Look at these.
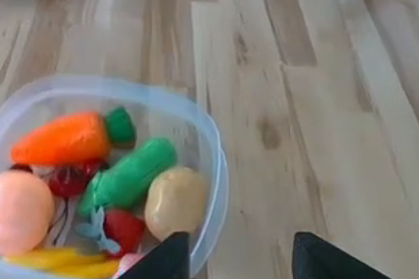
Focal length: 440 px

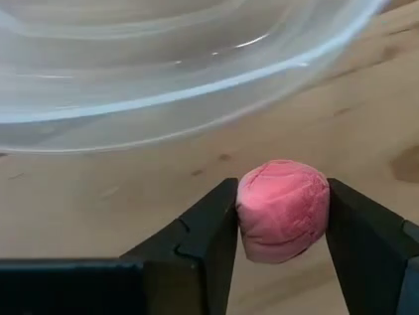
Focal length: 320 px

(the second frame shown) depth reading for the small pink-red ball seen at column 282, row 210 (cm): 8.2
